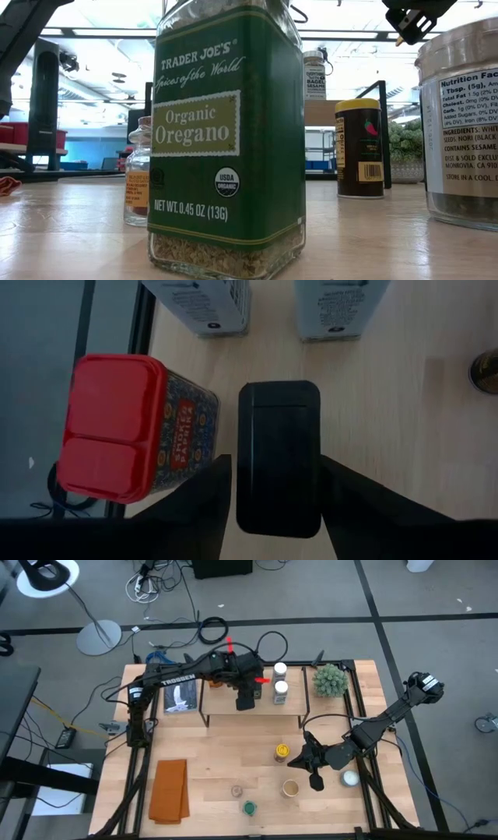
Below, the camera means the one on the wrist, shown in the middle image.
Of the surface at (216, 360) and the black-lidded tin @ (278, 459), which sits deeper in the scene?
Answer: Farther: the surface at (216, 360)
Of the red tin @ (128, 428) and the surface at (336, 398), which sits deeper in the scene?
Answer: Farther: the surface at (336, 398)
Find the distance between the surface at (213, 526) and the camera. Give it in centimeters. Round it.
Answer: Approximately 7 cm.
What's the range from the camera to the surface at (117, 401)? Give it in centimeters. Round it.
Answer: Maybe 11 cm.
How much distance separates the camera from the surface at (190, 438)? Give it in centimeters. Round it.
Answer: The depth is 15 cm.
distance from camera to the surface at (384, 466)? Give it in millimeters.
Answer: It's 159 mm away.
